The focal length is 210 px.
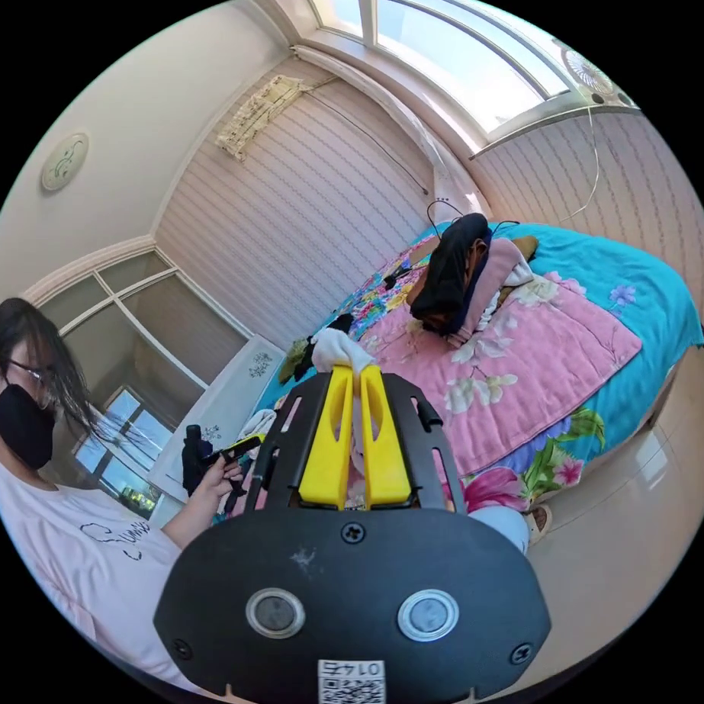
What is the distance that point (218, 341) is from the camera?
2323 millimetres

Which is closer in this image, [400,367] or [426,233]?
[400,367]

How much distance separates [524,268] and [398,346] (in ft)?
1.768

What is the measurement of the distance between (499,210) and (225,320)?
3.330m

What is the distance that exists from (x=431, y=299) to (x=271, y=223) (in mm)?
2126

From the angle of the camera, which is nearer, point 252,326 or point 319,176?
point 319,176

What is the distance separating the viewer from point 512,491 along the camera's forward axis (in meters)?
0.284

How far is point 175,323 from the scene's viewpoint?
6.488 ft

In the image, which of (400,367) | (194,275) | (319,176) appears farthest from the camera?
(194,275)

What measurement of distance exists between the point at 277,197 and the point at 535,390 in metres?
2.504

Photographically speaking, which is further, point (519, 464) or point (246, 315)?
point (246, 315)

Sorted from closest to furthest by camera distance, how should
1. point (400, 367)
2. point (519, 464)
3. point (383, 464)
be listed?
point (383, 464) < point (519, 464) < point (400, 367)

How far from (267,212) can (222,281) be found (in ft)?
3.358

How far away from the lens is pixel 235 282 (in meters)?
2.360

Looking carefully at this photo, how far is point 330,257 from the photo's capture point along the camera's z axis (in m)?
2.163

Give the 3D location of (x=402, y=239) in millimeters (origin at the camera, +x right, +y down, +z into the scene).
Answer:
(503, -1141, 1997)

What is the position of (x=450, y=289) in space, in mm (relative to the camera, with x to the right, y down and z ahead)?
(256, -166, 519)

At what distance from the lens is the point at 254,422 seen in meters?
1.196

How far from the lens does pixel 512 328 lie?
18.35 inches

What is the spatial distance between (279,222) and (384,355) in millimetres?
1972

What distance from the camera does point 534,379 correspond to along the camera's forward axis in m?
0.334

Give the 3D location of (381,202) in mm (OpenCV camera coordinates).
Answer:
(283, -1459, 1815)

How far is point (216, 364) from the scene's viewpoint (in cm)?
210.9
